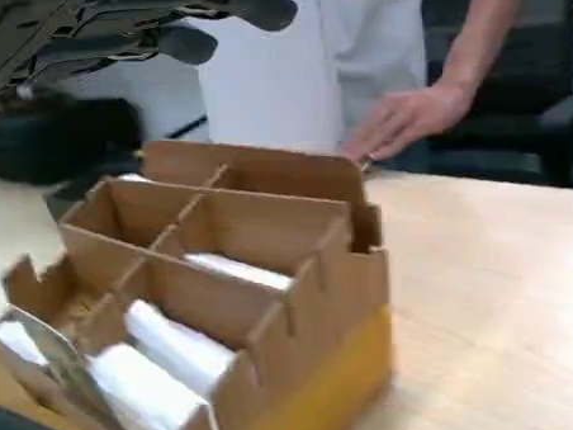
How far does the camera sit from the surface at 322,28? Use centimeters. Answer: About 63.0 centimeters.
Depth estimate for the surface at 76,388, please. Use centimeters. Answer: About 23.3 centimeters.
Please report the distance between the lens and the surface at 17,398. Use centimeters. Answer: About 29.4 centimeters.
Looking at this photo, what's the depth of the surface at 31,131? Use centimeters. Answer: About 84.1 centimeters.
